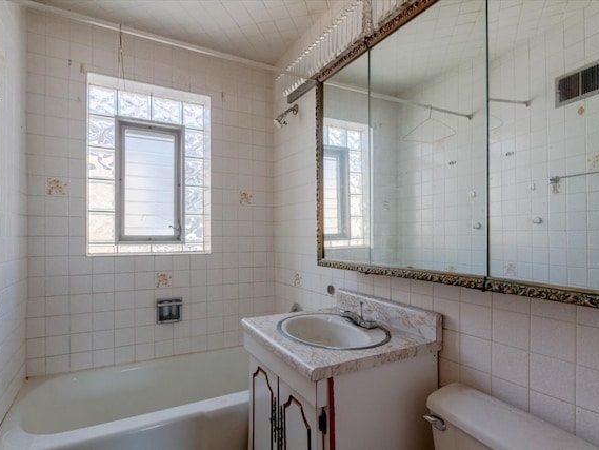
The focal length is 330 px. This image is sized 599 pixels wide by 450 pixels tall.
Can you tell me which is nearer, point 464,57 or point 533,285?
point 533,285

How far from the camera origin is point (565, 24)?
0.99 m

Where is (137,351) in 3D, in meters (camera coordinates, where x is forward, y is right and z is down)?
(2.12, -1.07, 0.83)

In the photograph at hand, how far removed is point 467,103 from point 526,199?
45cm

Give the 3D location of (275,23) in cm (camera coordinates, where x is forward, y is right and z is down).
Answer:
(206, -15, -127)

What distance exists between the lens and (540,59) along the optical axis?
3.51ft

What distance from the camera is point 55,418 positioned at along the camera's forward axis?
1760mm

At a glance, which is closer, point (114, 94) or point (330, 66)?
point (330, 66)

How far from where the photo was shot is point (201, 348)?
2.32 metres

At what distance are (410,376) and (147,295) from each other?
171 centimetres

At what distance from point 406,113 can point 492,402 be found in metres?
1.20

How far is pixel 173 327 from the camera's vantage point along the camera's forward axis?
7.33 feet

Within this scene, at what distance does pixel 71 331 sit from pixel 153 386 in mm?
605

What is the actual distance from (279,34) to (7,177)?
1760mm

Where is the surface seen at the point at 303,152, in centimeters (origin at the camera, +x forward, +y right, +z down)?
(219, 3, -48)

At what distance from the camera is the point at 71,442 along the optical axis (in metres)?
1.30

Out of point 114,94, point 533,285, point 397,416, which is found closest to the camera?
point 533,285

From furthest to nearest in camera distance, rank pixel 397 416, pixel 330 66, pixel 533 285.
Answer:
pixel 330 66, pixel 397 416, pixel 533 285

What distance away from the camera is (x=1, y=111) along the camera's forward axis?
1.44 m

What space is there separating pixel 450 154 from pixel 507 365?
2.62 feet

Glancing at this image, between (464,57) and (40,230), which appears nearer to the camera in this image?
(464,57)

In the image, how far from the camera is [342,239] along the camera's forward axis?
1.84 meters

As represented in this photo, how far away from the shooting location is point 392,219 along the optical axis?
162 centimetres
